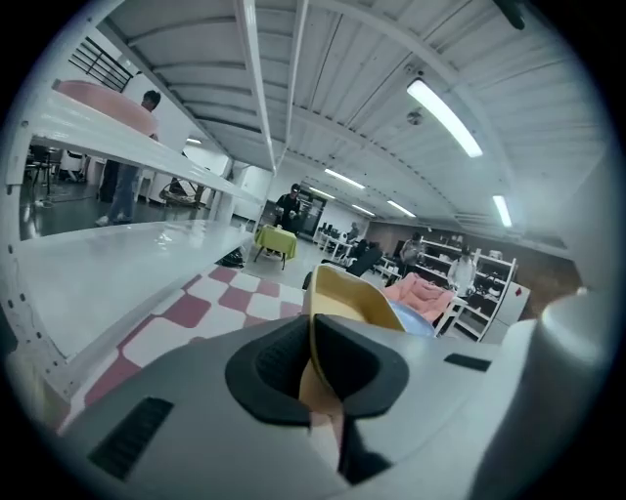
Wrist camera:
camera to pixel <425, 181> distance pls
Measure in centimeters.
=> 276.7
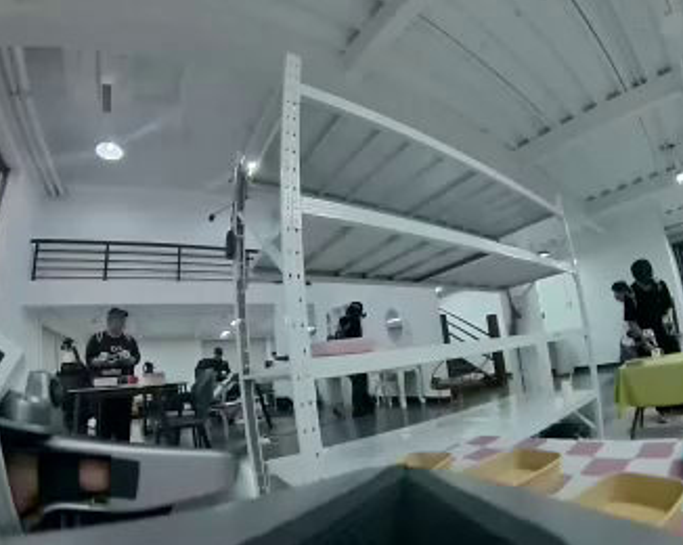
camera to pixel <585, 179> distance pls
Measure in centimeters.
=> 319.3
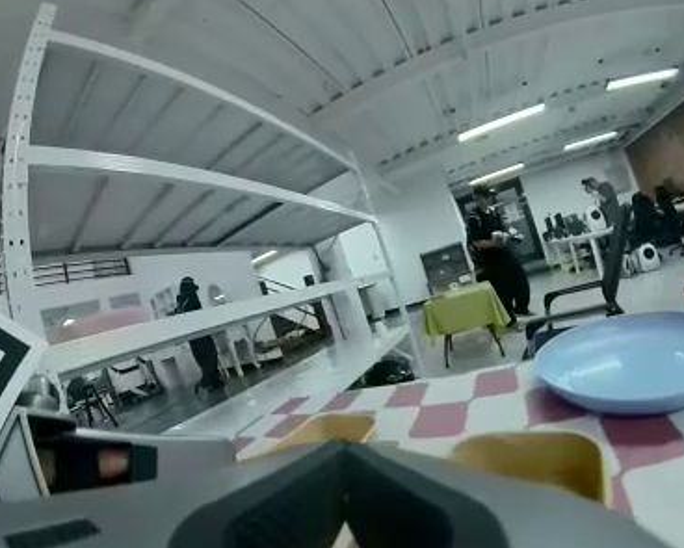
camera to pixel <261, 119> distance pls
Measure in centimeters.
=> 122.1
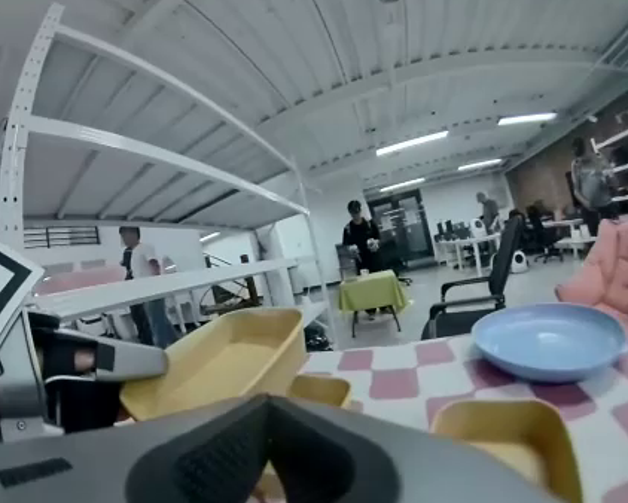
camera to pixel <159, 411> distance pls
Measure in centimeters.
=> 13.1
